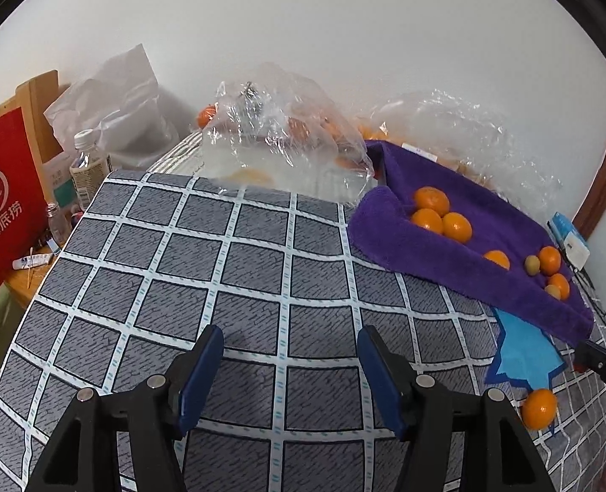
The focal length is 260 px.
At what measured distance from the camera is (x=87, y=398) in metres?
0.05

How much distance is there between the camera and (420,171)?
31.9 centimetres

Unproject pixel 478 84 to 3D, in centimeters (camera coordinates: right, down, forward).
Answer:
(33.1, -30.8, 33.5)

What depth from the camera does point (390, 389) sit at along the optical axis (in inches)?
2.82

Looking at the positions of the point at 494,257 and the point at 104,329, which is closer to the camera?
the point at 104,329

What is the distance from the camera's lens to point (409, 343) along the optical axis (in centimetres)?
14.8

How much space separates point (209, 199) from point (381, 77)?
37.5cm

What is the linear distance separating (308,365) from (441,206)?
200mm

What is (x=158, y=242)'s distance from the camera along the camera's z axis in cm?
15.9

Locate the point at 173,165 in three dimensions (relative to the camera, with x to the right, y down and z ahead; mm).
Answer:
(-139, -89, 249)

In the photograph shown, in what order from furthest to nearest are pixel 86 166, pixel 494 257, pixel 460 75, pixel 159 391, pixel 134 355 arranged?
pixel 460 75 → pixel 86 166 → pixel 494 257 → pixel 134 355 → pixel 159 391

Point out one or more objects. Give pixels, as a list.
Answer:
- loose orange (539, 408)
- blue paper (521, 352)

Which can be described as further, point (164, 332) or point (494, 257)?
point (494, 257)

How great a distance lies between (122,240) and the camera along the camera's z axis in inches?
5.97

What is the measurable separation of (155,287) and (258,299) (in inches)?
2.50

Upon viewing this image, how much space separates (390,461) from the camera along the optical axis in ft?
0.30

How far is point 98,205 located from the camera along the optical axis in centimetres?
16.3

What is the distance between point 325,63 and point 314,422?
1.560 feet
